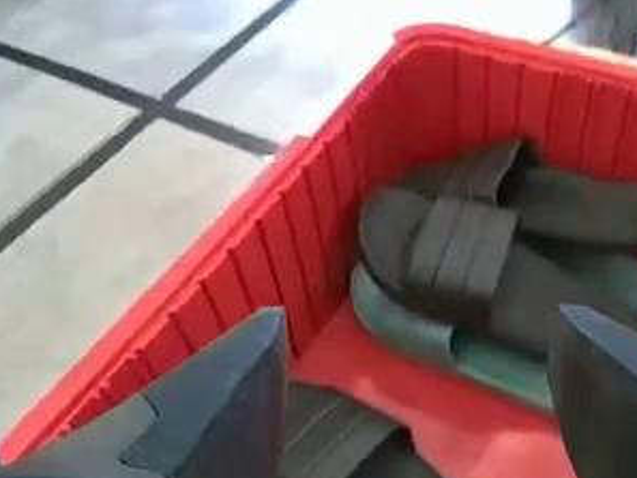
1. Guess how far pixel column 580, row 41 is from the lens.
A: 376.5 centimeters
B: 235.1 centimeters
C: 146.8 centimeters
B
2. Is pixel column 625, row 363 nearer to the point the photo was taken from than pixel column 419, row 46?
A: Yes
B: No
A
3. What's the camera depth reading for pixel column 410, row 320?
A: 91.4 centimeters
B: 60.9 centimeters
B
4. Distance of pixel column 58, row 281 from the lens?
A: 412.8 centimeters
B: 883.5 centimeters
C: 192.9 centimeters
C
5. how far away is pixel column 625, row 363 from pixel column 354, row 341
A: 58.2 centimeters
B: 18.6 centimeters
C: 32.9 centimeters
A
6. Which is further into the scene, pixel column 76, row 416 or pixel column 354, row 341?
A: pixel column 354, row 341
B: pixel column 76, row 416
A
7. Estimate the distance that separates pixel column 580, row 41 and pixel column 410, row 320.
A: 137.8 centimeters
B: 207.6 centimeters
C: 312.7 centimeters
B
